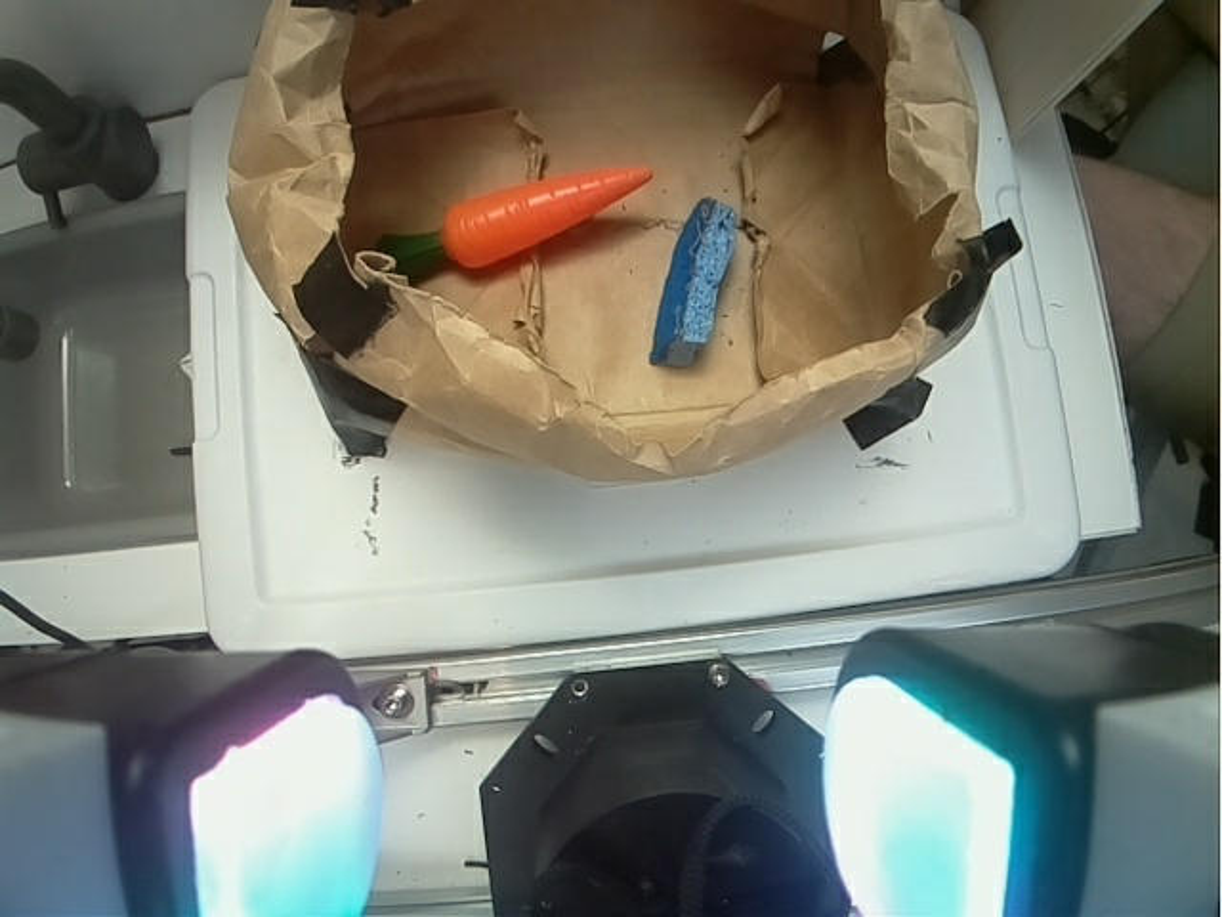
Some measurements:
proximity winner the carrot vs the bag: the bag
the sponge max extent: 77 mm
the sponge depth from viewpoint: 279 mm
